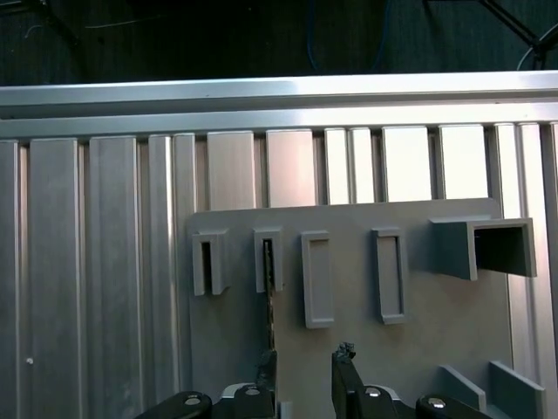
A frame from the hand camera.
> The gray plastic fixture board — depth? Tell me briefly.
About 22.4cm from the camera.
